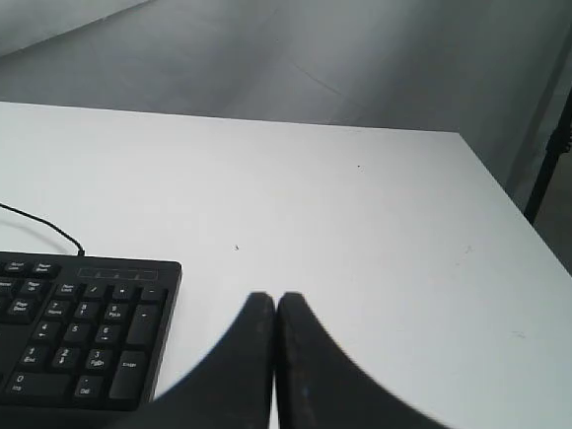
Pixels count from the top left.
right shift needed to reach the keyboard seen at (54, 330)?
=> no
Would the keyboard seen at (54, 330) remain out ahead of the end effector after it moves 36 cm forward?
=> no
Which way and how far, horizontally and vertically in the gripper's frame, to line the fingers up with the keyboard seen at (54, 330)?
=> left by 13.6 cm, down by 10.3 cm
